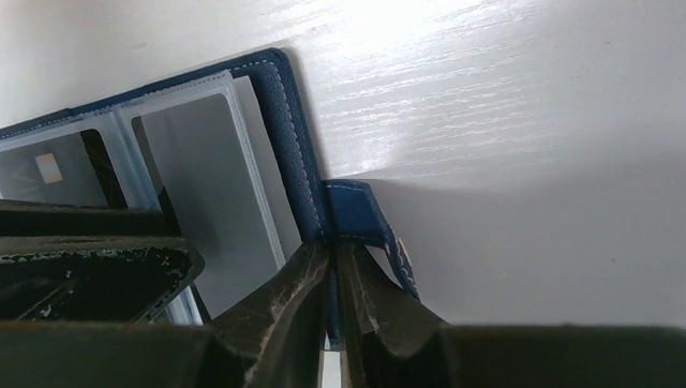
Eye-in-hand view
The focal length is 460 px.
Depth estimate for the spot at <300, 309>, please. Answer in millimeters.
About 89 mm.

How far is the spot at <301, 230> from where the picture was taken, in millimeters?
About 152 mm.

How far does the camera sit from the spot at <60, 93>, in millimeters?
About 184 mm.

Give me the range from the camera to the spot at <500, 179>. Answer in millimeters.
About 125 mm.

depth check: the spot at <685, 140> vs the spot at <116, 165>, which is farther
The spot at <116, 165>.

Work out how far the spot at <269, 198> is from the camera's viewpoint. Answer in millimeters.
About 153 mm.

